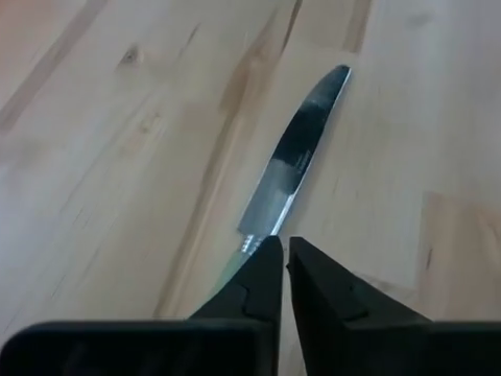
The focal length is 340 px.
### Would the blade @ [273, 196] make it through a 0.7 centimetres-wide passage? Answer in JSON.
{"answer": false}

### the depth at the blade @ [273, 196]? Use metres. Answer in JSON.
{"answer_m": 0.157}

